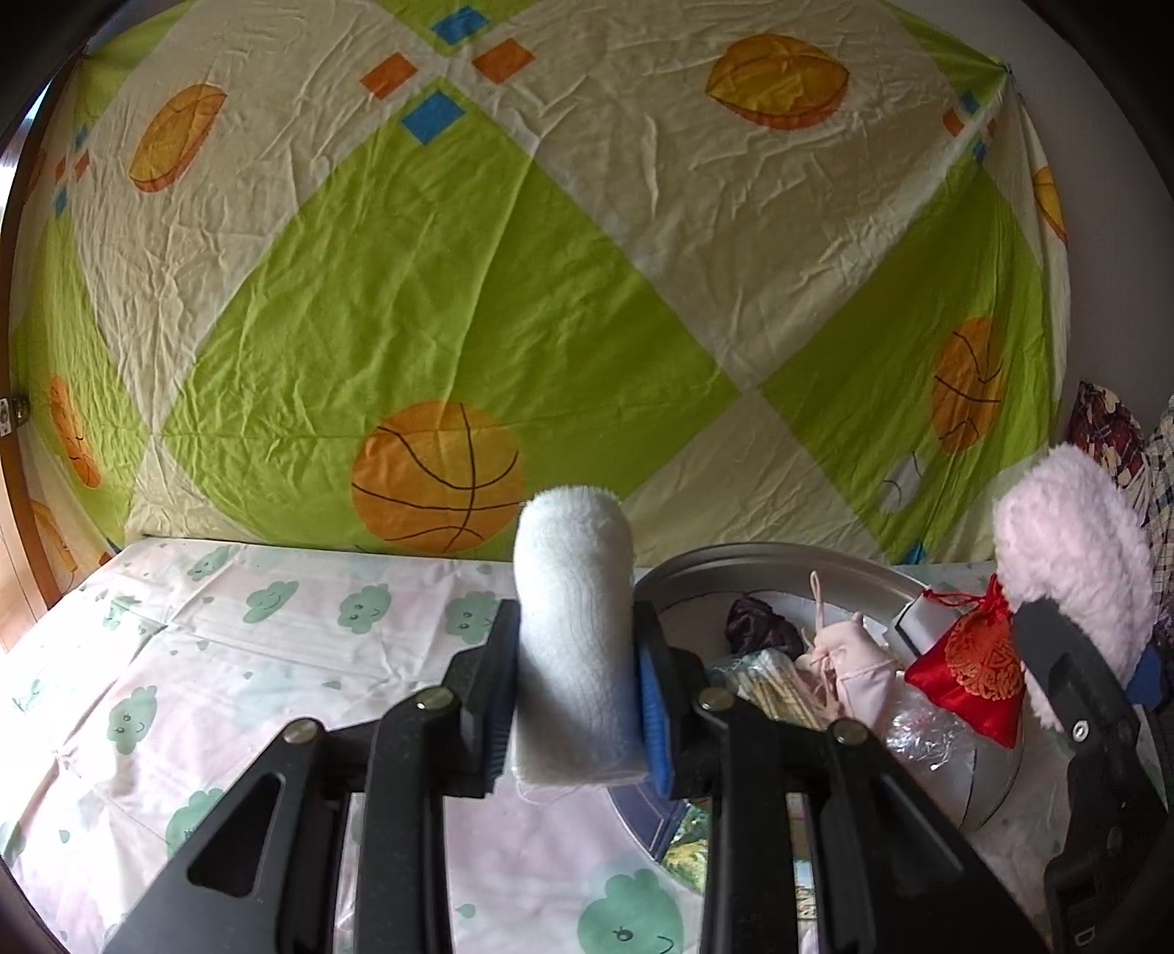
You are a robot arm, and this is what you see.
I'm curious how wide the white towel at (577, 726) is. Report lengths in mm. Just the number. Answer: 27
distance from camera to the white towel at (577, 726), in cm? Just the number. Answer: 9.0
